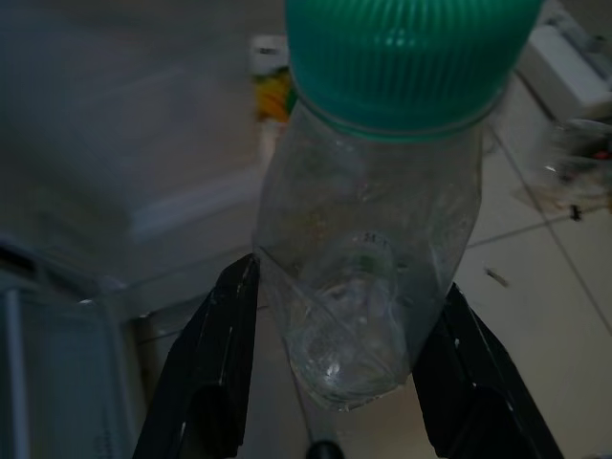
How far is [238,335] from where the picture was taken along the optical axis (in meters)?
0.077

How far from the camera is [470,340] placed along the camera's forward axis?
7.5 cm

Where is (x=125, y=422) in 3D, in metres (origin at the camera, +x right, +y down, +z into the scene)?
(-0.240, 0.261, 0.520)

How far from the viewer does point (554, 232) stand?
2.452 feet

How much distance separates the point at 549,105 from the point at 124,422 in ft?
3.162

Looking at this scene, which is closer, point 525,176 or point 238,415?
point 238,415

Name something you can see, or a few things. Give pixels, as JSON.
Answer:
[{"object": "clear green-capped bottle", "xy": [379, 219]}]

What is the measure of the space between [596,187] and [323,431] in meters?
0.691

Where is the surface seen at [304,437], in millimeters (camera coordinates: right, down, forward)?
(-3, 328, 605)

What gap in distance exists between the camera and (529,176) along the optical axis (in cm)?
78.6

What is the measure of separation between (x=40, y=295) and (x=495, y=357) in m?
0.473

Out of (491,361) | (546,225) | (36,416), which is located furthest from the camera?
(546,225)

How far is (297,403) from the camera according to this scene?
2.031ft

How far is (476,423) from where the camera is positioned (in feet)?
0.232

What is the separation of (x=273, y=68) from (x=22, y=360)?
39.1 centimetres

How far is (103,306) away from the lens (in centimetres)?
54.1

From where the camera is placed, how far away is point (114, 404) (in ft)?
1.687

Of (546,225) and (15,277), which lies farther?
(546,225)
